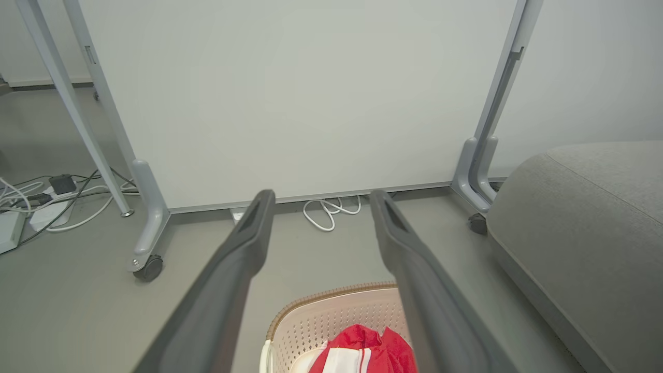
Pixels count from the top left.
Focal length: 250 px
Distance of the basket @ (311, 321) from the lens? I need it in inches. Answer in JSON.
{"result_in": 17.6}

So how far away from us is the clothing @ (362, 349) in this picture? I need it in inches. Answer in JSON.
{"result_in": 15.6}

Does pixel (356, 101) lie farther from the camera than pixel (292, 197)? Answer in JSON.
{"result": false}

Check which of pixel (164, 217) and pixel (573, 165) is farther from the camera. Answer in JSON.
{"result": "pixel (164, 217)"}

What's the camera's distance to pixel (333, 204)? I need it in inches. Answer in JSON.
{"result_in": 33.9}

